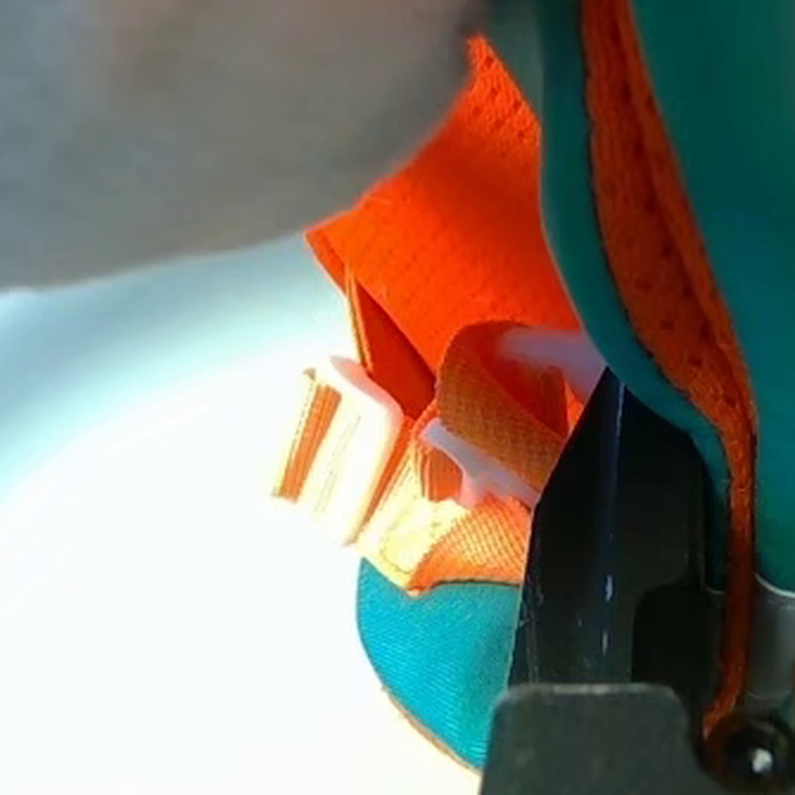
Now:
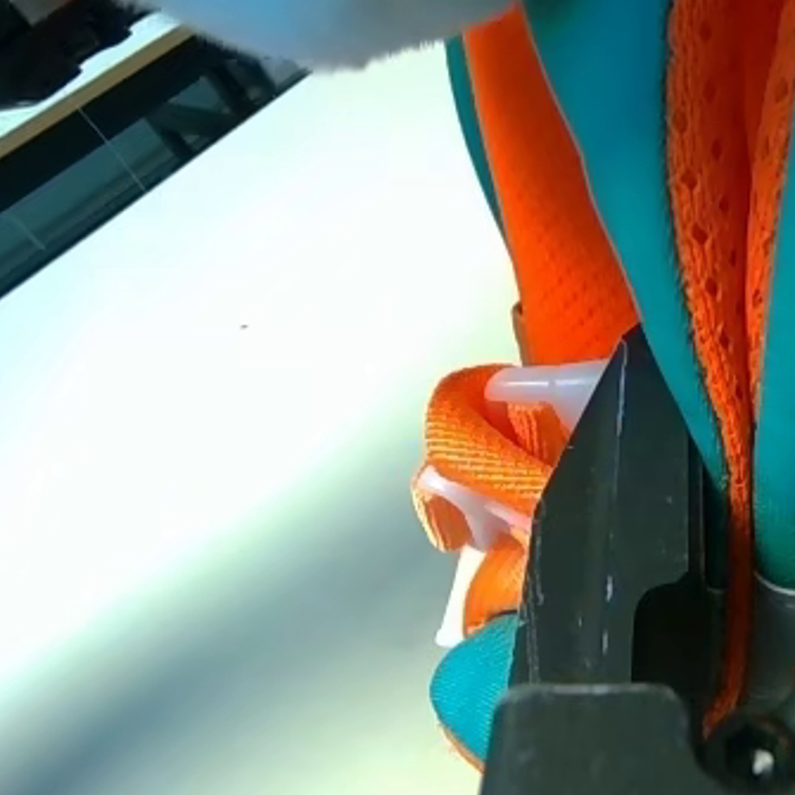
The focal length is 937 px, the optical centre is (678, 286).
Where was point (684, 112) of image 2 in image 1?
moved
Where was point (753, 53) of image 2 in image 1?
moved
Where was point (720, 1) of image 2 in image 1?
moved
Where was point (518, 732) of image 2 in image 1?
on the gripper
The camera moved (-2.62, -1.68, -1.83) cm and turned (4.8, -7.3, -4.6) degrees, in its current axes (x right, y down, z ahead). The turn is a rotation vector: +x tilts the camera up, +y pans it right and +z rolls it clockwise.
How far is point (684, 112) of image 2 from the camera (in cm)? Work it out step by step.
Same point in image 1: it moved, so can't triangulate
Estimated depth ~ 7.4 cm
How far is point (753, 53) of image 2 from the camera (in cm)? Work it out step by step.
Same point in image 1: it moved, so can't triangulate
Estimated depth ~ 7.5 cm
